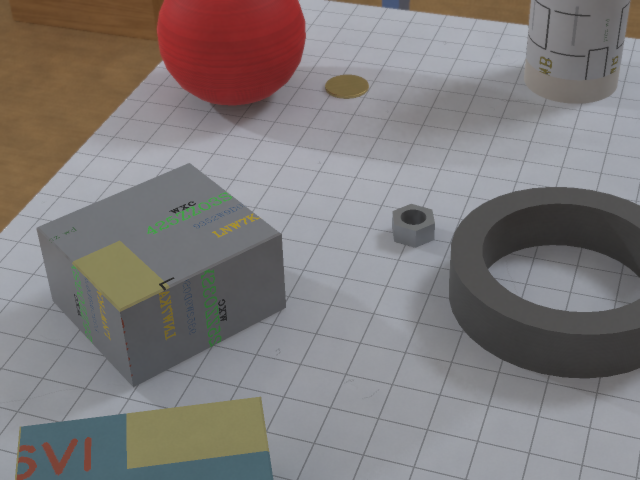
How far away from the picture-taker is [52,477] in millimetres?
372

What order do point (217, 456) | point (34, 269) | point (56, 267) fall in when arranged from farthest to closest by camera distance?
point (34, 269)
point (56, 267)
point (217, 456)

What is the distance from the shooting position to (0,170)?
2.269 meters

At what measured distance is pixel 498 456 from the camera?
16.74 inches

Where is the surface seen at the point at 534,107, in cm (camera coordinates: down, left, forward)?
(-7.5, -12.1, 62.9)

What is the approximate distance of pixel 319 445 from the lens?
43.2cm

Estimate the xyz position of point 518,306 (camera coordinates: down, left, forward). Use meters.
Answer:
(0.027, -0.081, 0.457)

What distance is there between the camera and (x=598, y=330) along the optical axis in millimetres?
444

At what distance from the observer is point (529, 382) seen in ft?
1.497

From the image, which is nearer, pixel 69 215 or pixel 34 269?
pixel 69 215

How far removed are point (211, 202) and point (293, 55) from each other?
153 mm

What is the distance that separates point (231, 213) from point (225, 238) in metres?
0.018

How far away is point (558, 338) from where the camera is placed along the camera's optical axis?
0.446 metres

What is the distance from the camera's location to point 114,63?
8.596 ft

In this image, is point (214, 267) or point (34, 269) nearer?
point (214, 267)

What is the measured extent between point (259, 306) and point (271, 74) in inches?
6.70

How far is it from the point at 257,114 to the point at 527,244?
0.606ft
